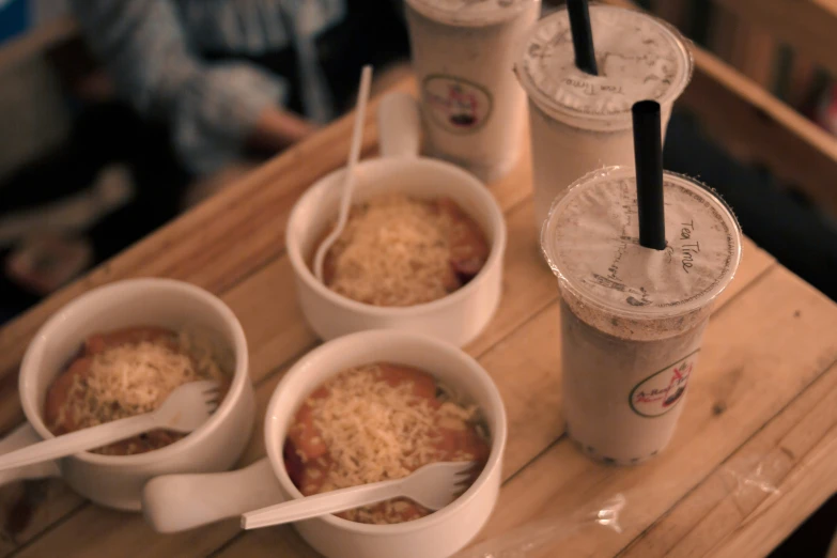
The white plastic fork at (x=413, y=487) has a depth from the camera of 65.9 centimeters.
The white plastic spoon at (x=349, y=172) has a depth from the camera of 78.3 centimeters.
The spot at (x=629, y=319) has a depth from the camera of 61.3 centimeters.
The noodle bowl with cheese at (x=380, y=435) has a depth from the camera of 67.3 centimeters.
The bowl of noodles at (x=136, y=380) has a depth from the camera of 69.8 centimeters.
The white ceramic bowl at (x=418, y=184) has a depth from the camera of 80.2 centimeters.
